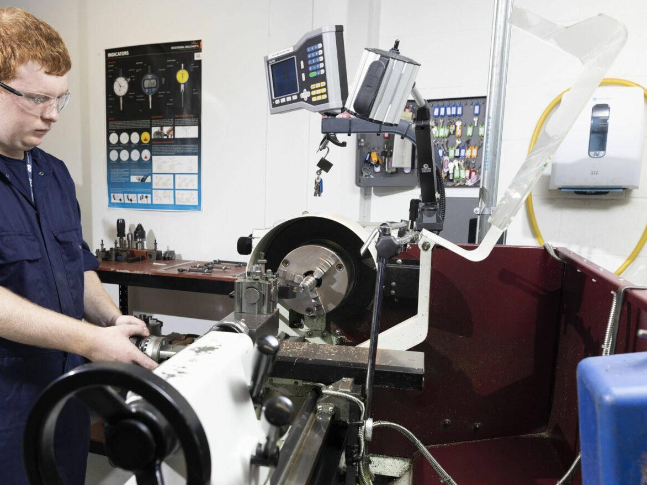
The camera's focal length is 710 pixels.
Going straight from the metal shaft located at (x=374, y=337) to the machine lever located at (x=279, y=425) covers 0.57 metres.
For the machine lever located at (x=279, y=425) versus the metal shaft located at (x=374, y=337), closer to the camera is the machine lever.
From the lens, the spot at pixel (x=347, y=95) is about 1.94 metres away.
